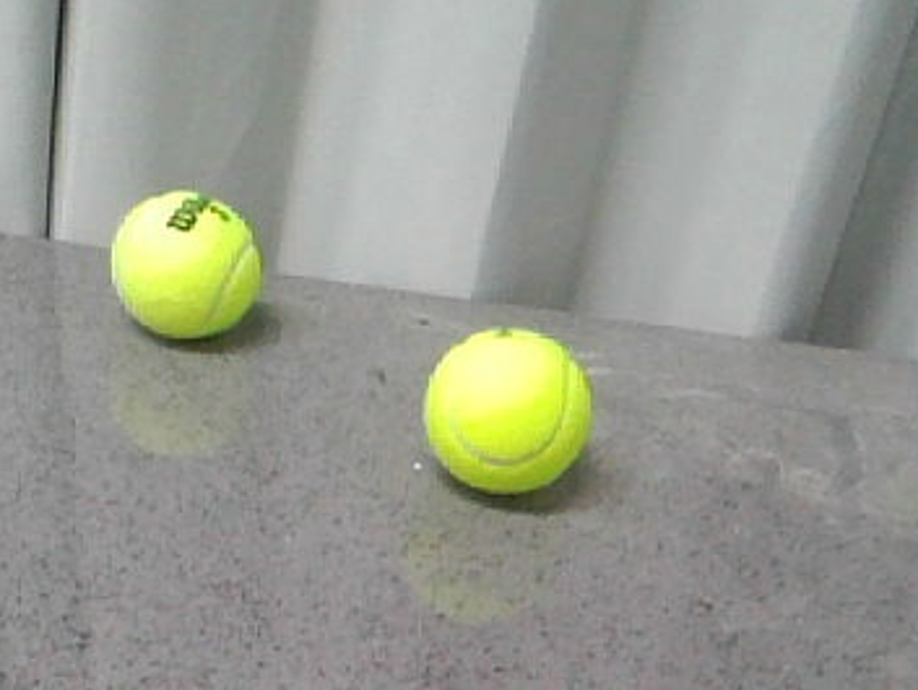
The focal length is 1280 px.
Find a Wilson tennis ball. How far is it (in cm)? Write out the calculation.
Position in the image: (185, 253)
Edge pixels: (113, 264), (261, 264)
Apparent span = 261 - 113 = 148 px
Actual span ≈ 6.7 cm
Distance = focal length * actual span / apparent span = 1280 * 6.7 / 148 = 57.9 cm
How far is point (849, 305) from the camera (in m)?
0.734
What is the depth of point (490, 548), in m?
0.487
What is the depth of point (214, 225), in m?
0.578
